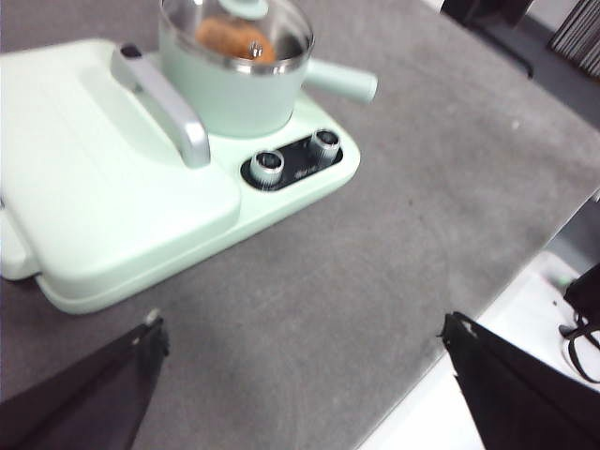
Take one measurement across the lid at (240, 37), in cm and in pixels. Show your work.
Real size ≈ 14.4 cm
Edge pixels: (174, 37), (313, 37)
Apparent size = 313 - 174 = 139 px
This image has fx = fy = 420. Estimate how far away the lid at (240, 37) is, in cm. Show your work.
Depth = focal length * real size / apparent size = 420 * 14.4 / 139 = 43.5 cm
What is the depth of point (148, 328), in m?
0.112
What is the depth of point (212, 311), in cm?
39.7
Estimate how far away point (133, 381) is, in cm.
10.3
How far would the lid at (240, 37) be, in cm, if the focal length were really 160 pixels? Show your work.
Depth = focal length * real size / apparent size = 160 * 14.4 / 139 = 16.6 cm
